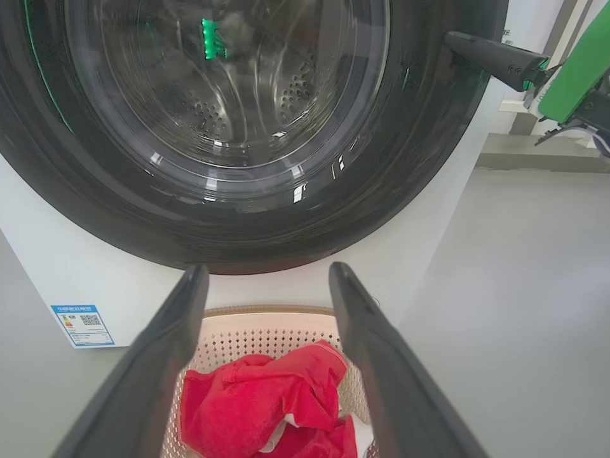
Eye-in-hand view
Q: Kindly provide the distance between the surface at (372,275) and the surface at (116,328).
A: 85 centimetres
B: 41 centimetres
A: B: 41 centimetres
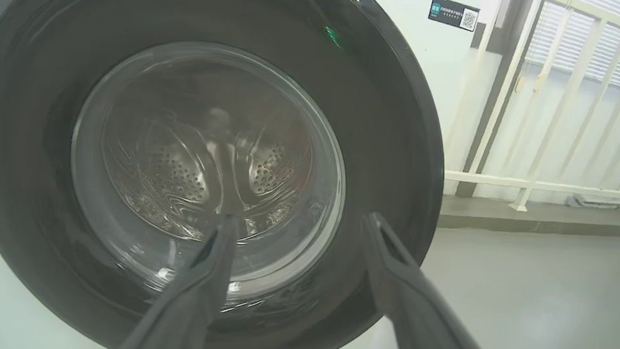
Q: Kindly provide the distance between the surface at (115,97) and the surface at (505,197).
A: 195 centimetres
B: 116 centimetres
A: A: 195 centimetres
